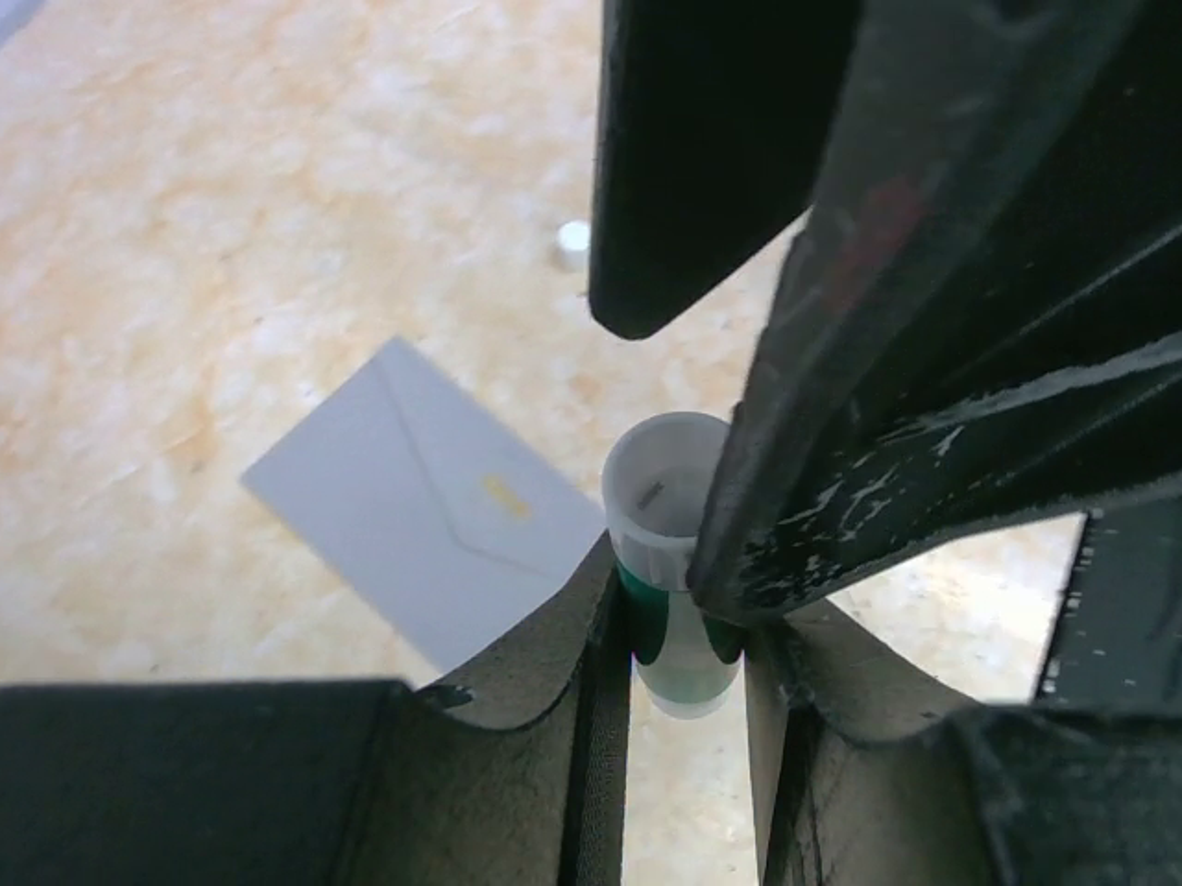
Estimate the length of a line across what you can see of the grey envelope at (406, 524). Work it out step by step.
Real size ≈ 10.9 cm
Opposite edges: (351, 583), (501, 426)
Size in the image = √((501 - 351)² + (583 - 426)²) = 217 px
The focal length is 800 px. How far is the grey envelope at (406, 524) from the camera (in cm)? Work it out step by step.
Depth = focal length · real size / size in the image = 800 · 10.9 / 217 = 40.2 cm
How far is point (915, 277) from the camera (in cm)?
4.9
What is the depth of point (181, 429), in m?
0.42
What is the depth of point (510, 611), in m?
0.40
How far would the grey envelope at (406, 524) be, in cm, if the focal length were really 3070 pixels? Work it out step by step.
Depth = focal length · real size / size in the image = 3070 · 10.9 / 217 = 154.2 cm
